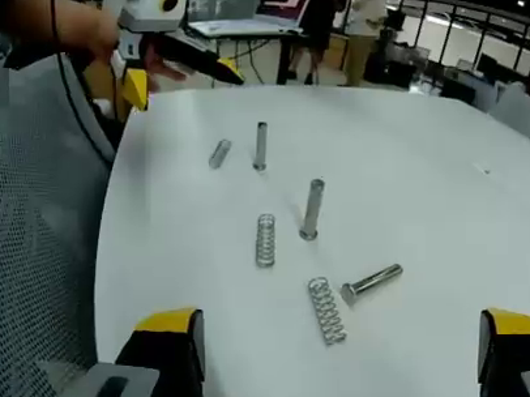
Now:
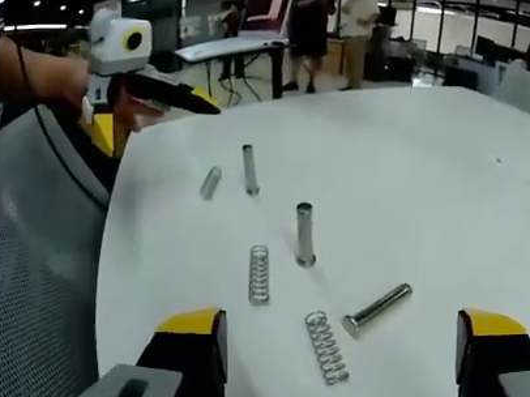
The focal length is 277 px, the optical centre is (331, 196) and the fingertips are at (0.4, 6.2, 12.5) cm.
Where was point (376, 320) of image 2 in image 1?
[371, 292]
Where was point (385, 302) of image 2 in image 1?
[379, 277]
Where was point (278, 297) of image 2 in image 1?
[282, 263]
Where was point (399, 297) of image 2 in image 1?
[392, 275]
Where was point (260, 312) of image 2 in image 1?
[265, 275]
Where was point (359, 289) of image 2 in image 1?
[356, 263]
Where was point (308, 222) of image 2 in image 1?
[318, 197]
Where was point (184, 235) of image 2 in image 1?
[193, 199]
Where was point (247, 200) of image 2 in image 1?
[253, 174]
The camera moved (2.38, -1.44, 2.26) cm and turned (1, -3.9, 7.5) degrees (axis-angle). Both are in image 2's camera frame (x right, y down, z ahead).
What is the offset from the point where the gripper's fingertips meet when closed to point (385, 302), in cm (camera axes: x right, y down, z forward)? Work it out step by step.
Same point in image 1: (379, 277)
Lens distortion: too large to triangulate
Depth: about 19.1 cm
Right of the camera: about 4.0 cm
Down from the camera: about 7.8 cm
Offset = (right, down, depth) - fingertips = (4.0, 7.8, 19.1) - (0.4, 6.2, 12.5) = (3.6, 1.6, 6.6) cm
Between the fingers? no
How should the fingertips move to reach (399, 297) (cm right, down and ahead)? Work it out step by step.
Same point in image 1: (392, 275)
Lens distortion: too large to triangulate
Depth: about 19.6 cm
Right of the camera: about 5.2 cm
Down from the camera: about 7.6 cm
Offset = (right, down, depth) - fingertips = (5.2, 7.6, 19.6) - (0.4, 6.2, 12.5) = (4.8, 1.4, 7.1) cm
Between the fingers? no
